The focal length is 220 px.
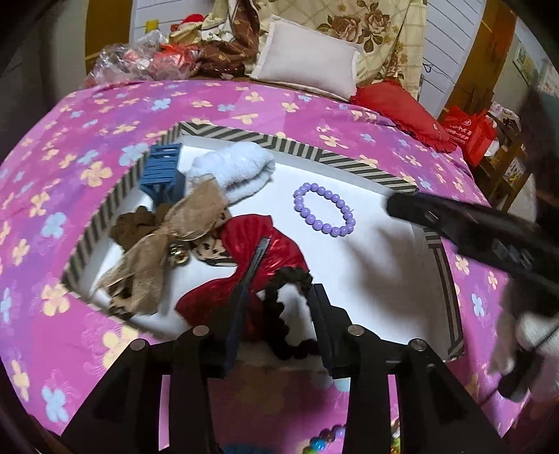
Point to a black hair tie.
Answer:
(290, 279)

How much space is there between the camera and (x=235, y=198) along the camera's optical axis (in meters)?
0.199

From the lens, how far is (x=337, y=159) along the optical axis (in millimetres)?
245

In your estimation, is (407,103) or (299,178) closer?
(299,178)

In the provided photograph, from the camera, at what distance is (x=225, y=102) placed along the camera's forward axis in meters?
0.370

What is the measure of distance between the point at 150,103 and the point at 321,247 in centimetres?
44.6

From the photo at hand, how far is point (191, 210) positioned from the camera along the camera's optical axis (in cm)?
13.9

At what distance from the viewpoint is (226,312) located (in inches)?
3.57

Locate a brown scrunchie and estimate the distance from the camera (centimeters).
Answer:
(133, 227), 14.3 centimeters

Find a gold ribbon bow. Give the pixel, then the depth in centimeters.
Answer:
(182, 224), 13.2 centimeters

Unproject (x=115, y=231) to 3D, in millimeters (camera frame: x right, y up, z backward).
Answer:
(-138, 3, -142)

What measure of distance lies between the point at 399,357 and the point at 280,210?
0.566 ft

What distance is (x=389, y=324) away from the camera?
0.164 m

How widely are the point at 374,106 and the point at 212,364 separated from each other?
785 mm

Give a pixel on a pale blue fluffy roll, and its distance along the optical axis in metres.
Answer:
[238, 168], 0.189 metres

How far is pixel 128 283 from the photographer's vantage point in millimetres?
97

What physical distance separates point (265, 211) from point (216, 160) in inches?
2.68

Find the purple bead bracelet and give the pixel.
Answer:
(325, 210)

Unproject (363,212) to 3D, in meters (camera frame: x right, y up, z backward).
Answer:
(0.099, 0.027, -0.241)

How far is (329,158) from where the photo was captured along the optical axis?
0.802ft

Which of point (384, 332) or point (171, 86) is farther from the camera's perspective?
point (171, 86)

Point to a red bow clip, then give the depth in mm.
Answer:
(276, 248), 166 mm

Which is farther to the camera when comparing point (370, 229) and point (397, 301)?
point (370, 229)
